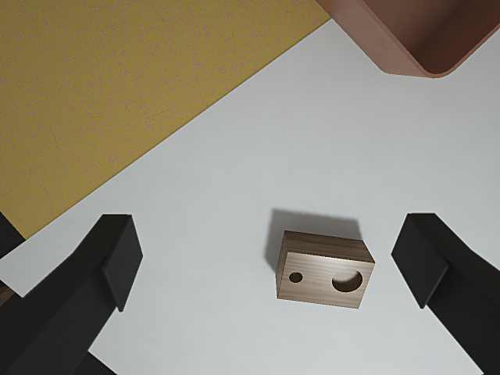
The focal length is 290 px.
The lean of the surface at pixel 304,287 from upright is 90 degrees.
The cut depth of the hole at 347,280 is 9 mm.
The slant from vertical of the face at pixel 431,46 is 0 degrees.
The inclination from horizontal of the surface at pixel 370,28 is 90 degrees.
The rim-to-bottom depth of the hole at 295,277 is 7 mm.
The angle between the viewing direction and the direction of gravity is 23 degrees.
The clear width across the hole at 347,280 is 27 mm.
